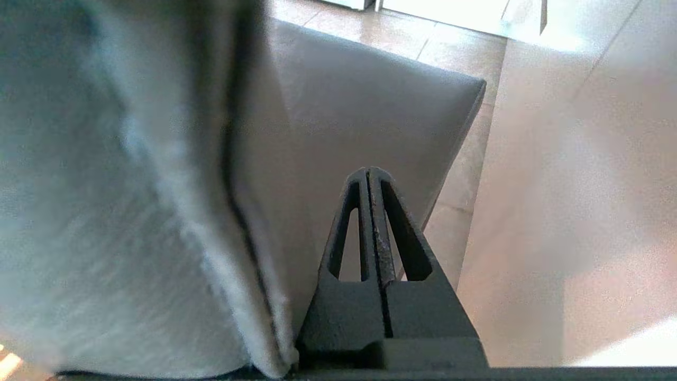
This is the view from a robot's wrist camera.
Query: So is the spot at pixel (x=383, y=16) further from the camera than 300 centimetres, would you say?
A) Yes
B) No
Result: B)
